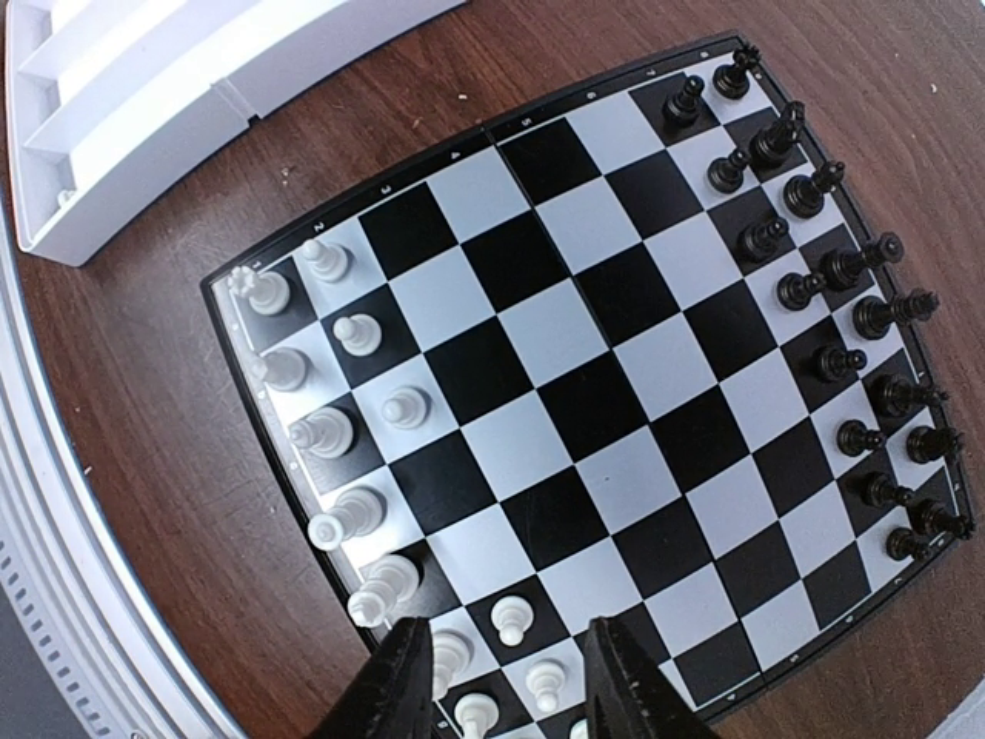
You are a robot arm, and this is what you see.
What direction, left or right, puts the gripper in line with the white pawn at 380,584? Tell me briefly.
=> Left, I think.
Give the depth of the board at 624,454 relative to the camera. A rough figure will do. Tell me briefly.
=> Approximately 19 centimeters.
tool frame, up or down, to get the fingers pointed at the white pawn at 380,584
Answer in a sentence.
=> It's down.
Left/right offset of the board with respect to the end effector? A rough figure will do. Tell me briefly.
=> Estimate: 4 centimeters right.
